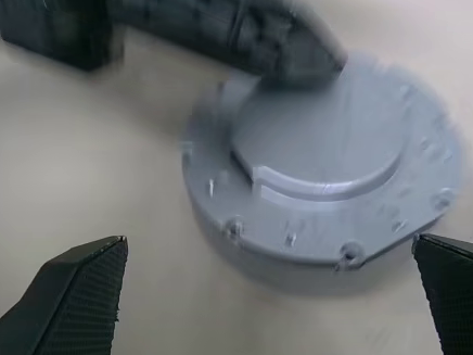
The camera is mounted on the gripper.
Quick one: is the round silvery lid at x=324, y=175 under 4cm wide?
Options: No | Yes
No
